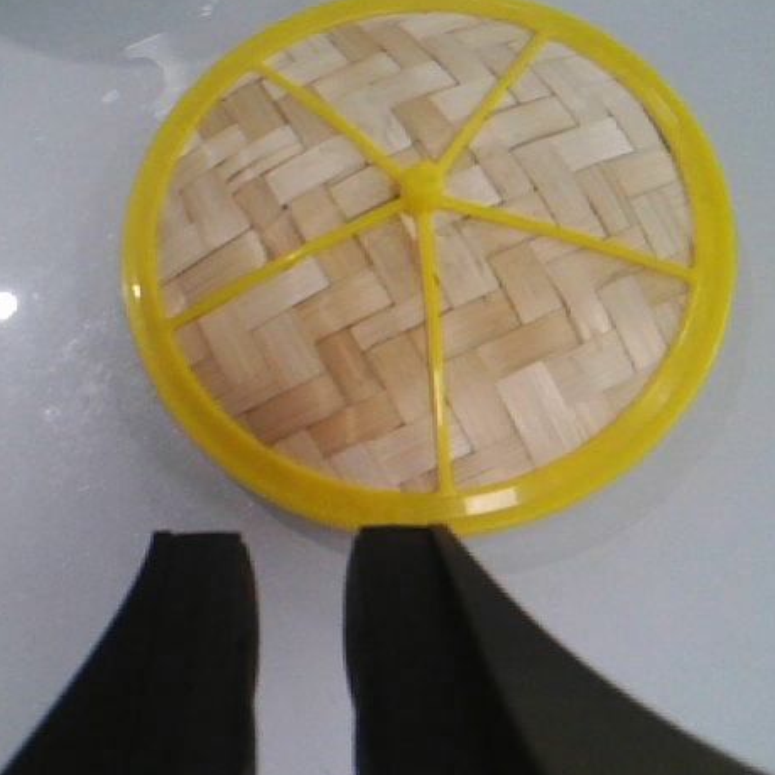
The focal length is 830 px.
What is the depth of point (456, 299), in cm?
27.6
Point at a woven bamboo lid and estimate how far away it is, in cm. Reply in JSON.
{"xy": [429, 257], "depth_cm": 27.8}
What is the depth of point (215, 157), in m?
0.312
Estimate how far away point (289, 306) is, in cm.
28.4
